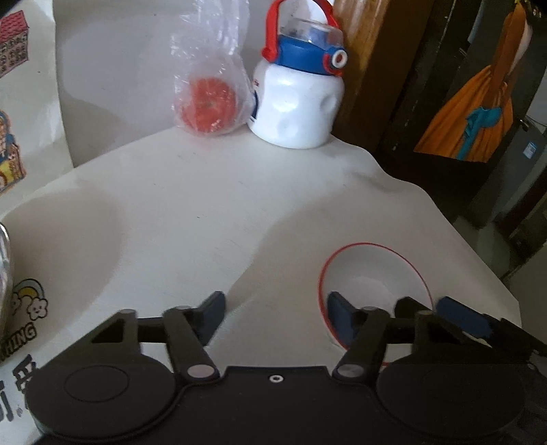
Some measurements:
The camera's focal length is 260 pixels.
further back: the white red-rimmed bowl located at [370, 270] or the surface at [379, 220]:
the surface at [379, 220]
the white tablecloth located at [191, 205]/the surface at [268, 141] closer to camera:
the white tablecloth located at [191, 205]
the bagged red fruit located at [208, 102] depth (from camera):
0.244 meters
